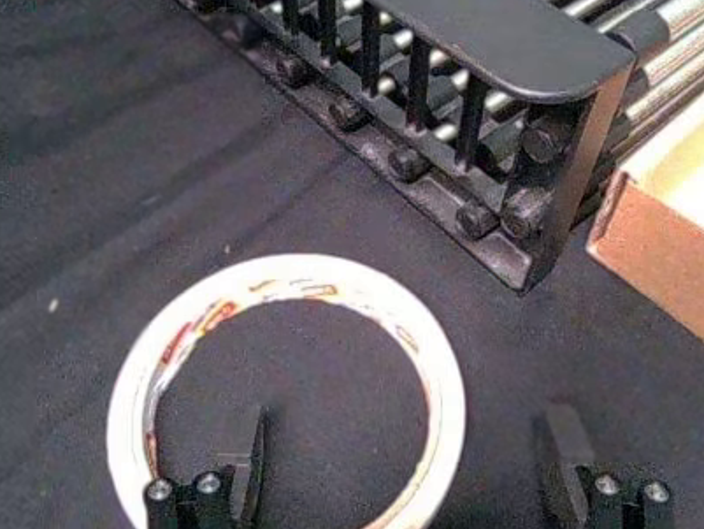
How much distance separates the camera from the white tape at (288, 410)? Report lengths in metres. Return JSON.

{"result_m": 0.19}

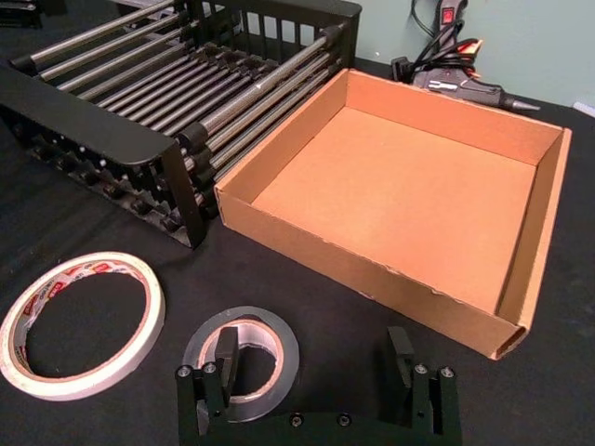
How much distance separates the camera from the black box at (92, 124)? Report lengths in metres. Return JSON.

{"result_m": 0.21}

